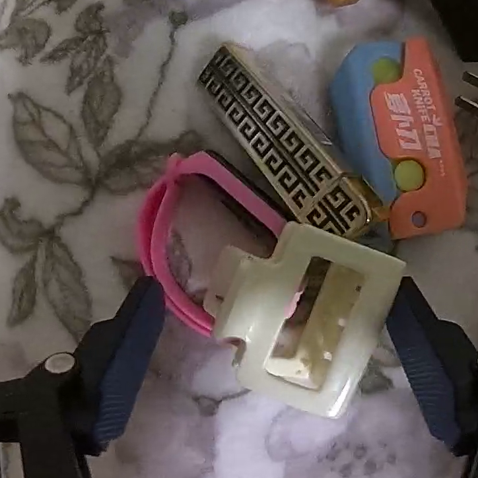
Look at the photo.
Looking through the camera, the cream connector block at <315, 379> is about 0.103 m away.
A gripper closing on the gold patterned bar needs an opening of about 0.022 m.
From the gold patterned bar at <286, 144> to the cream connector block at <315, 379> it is 0.069 m.
